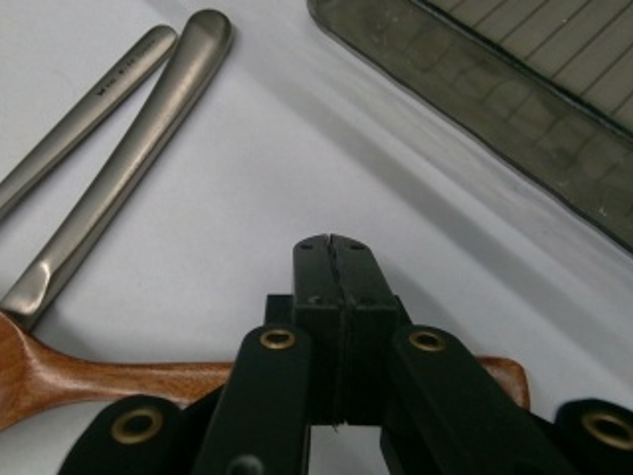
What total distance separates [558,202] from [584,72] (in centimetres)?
4.8

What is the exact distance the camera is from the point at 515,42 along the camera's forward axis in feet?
0.48

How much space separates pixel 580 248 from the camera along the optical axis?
0.395 feet

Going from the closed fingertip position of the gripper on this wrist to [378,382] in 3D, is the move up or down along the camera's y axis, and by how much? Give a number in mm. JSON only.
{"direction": "down", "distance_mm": 18}

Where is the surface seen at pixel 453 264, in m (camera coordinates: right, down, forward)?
(0.037, 0.007, 0.119)

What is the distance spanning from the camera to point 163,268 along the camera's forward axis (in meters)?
0.12

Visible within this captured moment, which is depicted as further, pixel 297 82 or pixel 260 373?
pixel 297 82

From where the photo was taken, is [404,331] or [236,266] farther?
[236,266]

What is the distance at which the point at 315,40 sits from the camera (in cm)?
15.1

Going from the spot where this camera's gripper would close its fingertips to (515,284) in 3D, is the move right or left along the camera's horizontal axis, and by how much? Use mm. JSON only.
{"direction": "right", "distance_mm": 52}

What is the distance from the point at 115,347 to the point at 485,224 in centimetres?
10.7

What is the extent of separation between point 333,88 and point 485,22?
0.06 m

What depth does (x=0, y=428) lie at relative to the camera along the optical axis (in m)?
0.09

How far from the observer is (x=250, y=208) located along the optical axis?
5.01 inches

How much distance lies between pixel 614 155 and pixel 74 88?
16.4 cm

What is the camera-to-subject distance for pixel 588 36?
0.15 m

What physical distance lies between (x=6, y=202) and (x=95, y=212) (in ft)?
0.10

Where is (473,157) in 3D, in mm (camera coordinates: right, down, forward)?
(47, -24, 132)

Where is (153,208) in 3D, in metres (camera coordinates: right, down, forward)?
(-0.050, -0.009, 0.128)

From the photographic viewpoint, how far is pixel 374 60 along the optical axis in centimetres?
13.8

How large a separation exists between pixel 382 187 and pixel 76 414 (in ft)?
0.34

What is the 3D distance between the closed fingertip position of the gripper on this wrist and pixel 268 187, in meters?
0.03

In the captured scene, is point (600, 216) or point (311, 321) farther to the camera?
point (600, 216)

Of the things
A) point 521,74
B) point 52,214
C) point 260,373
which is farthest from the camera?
point 52,214

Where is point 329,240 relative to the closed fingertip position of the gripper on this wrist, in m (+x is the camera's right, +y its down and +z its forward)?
(0.003, -0.006, -0.010)

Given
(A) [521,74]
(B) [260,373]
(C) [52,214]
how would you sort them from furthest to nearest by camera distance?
1. (C) [52,214]
2. (A) [521,74]
3. (B) [260,373]

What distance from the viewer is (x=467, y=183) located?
0.13 metres
